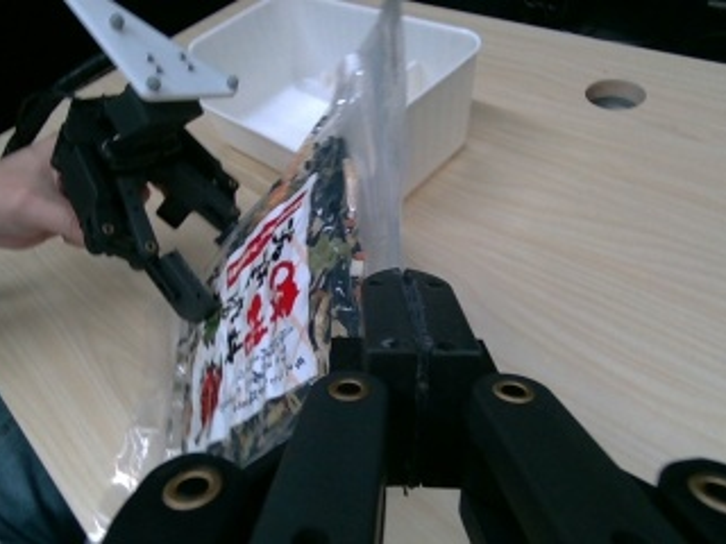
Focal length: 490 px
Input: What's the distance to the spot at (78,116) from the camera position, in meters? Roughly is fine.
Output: 0.26 meters.
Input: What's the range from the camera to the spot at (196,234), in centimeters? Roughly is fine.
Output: 41 centimeters.
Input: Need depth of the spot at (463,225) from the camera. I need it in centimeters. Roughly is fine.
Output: I'd say 37 centimeters.
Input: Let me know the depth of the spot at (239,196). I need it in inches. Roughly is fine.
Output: Depth: 17 inches.
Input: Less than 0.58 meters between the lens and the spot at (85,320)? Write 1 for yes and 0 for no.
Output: 1
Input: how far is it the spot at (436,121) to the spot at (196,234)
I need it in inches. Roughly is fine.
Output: Around 8 inches, point to point.
